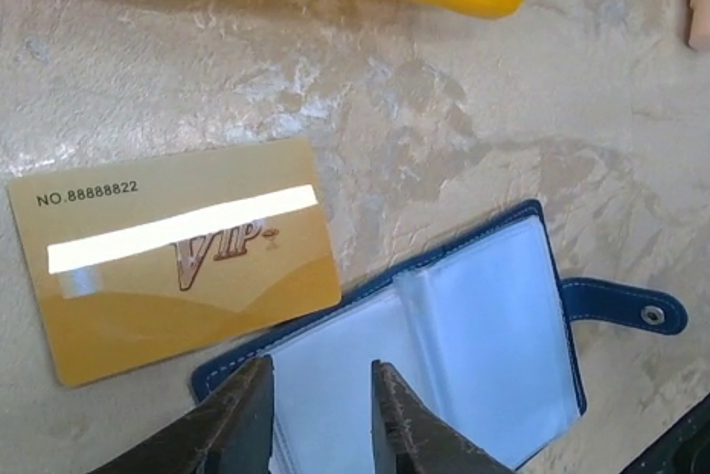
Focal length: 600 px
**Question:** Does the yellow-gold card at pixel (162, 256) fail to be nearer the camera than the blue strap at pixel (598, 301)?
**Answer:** no

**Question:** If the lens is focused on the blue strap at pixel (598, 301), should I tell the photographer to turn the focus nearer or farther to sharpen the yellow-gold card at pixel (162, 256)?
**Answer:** nearer

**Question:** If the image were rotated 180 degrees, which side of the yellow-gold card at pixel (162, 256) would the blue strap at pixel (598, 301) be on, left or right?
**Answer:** left

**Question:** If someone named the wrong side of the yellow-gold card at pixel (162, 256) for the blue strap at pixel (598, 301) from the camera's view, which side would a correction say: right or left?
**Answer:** right

